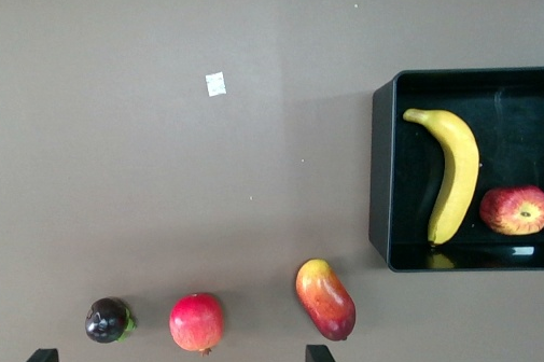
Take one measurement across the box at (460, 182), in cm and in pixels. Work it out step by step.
True size: about 24.1 cm
Opposite edges: (460, 70), (460, 269)
Size in the image = 269 - 70 = 199 px
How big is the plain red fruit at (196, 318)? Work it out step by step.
True size: about 7.6 cm
Opposite edges: (196, 293), (196, 350)
Size in the image = 350 - 293 = 57 px
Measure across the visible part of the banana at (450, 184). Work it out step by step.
True size: about 16.2 cm
Opposite edges: (436, 109), (459, 227)
Size in the image = sqrt((459 - 436)^2 + (227 - 109)^2) = 120 px
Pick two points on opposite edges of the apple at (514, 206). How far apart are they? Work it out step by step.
True size: about 6.2 cm
Opposite edges: (514, 186), (514, 234)
Size in the image = 234 - 186 = 48 px
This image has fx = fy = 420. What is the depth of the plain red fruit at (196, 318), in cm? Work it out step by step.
Distance = focal length * true size / size in the image = 420 * 7.6 / 57 = 56.0 cm
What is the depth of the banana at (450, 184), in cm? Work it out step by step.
Distance = focal length * true size / size in the image = 420 * 16.2 / 120 = 56.7 cm
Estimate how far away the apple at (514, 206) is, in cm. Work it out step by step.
Distance = focal length * true size / size in the image = 420 * 6.2 / 48 = 54.2 cm
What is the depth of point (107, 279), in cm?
62.7
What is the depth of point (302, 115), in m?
0.58
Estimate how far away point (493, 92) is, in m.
0.57
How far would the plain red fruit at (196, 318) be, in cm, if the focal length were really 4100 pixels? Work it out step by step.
Distance = focal length * true size / size in the image = 4100 * 7.6 / 57 = 546.7 cm
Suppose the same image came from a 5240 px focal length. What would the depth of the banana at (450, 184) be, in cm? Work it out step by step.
Distance = focal length * true size / size in the image = 5240 * 16.2 / 120 = 707.4 cm
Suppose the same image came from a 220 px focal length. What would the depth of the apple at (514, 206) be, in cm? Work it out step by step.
Distance = focal length * true size / size in the image = 220 * 6.2 / 48 = 28.4 cm
